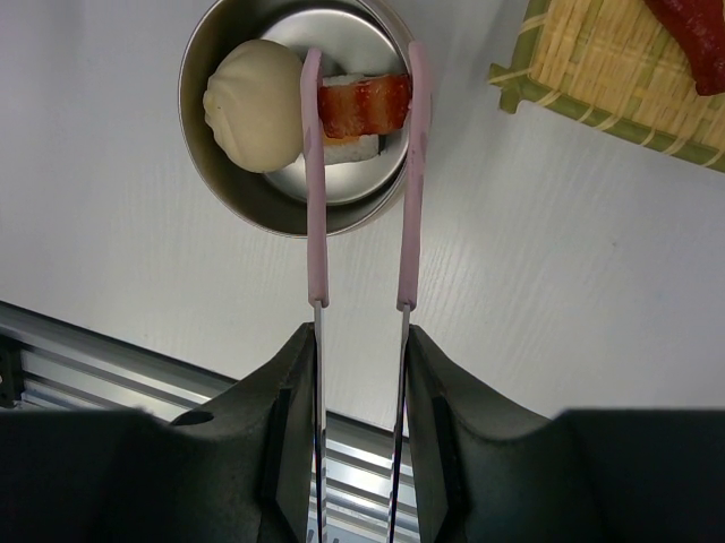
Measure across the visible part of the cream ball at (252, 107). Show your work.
Physical span ≈ 5.6 cm
Endpoints: (252, 40), (252, 171)
Apparent span = 171 − 40 = 131 px
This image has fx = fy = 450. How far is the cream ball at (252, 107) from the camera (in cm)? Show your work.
Distance from the camera = focal length × physical span ÷ apparent span = 450 × 5.6 ÷ 131 = 19.2 cm
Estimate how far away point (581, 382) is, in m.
0.274
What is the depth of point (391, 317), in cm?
28.2
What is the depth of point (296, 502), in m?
0.080
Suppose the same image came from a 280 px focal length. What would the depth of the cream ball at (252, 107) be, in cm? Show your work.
Distance from the camera = focal length × physical span ÷ apparent span = 280 × 5.6 ÷ 131 = 12.0 cm
